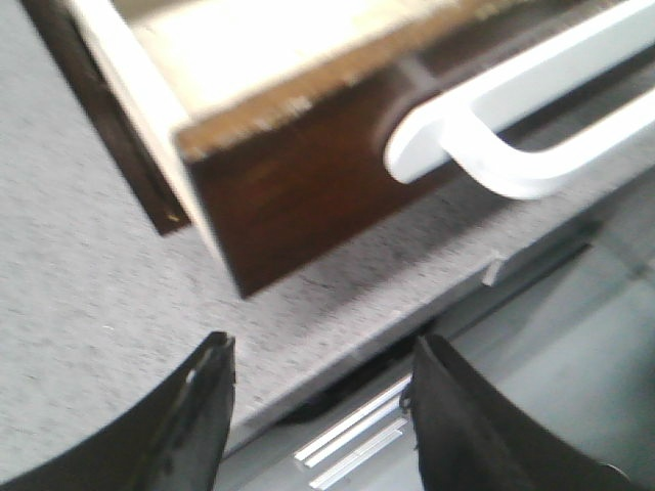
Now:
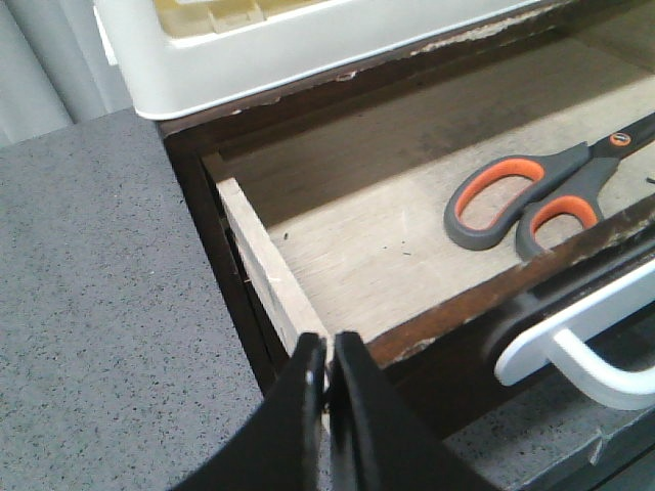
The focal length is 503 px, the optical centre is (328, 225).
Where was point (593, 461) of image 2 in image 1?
[488, 282]
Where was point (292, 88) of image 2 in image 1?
out of view
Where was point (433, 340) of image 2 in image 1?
[309, 106]
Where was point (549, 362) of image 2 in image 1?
[450, 159]
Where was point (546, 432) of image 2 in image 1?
[445, 255]
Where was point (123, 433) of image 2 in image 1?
out of view
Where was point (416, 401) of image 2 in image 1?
[293, 194]
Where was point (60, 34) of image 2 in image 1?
out of view
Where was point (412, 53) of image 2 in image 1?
out of view
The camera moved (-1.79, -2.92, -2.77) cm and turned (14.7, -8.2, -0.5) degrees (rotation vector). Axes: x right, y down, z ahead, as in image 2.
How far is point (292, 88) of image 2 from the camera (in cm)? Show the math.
Match in image 1: out of view, so can't triangulate
Depth by eye ~ 22.0 cm
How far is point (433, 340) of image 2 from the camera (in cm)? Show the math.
Match in image 1: (309, 106)
Lens distortion: small
Corrected for the turn = (309, 106) rotated by (-14.7, 8.2, 0.5) degrees = (382, 237)
Shift in y = 237 - 340 = -103 px
Pixels from centre = 237 - 225 = 12 px
Depth = (focal length * move down - pixels from centre * move ahead) / shift = (503 * (-2.92) - 12 * (-2.77)) / (-103) = (-1468.76 - (-33.24)) / (-103) = -1435.52 / (-103) = 13.9 cm
